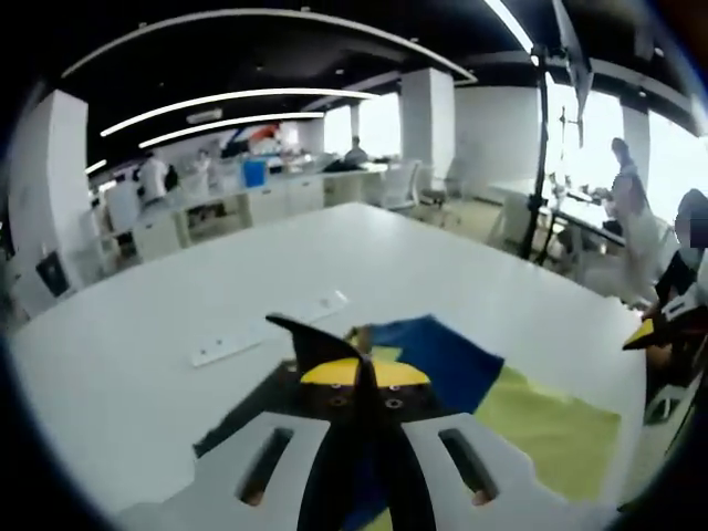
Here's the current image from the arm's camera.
point (x=226, y=316) z distance from camera (inches)	14.5
closer to viewer point (x=538, y=123) vs point (x=180, y=273)	point (x=180, y=273)
point (x=465, y=364) or point (x=176, y=290) farther away	point (x=176, y=290)
depth at point (x=437, y=208) (inches)	146.9
depth reading for point (x=190, y=231) (inches)	134.7
